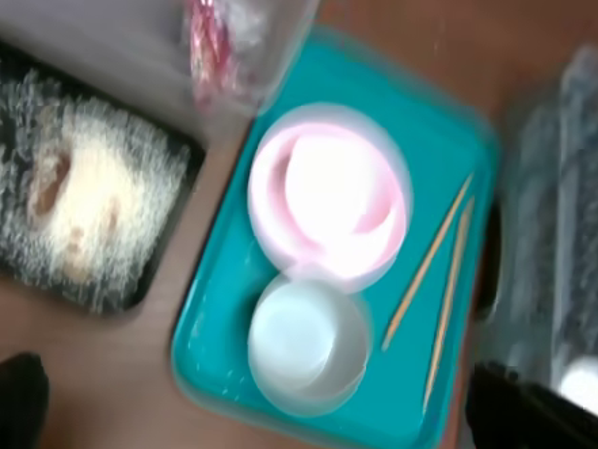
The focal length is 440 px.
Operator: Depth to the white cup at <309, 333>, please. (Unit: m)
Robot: 0.443 m.
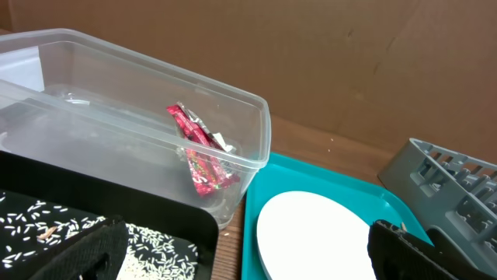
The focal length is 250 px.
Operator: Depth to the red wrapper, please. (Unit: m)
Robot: 0.253 m.
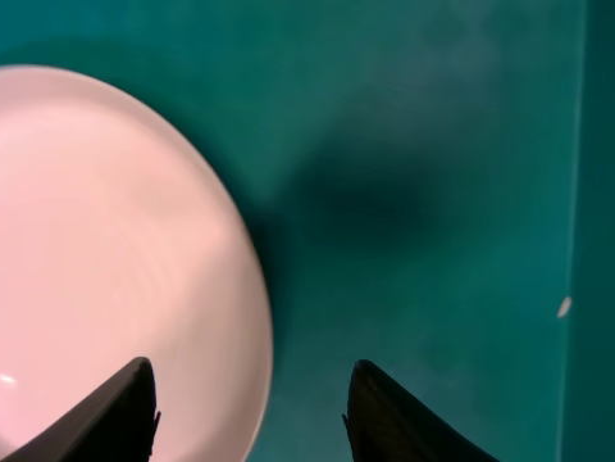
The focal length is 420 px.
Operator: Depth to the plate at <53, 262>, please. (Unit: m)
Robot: 0.169 m.
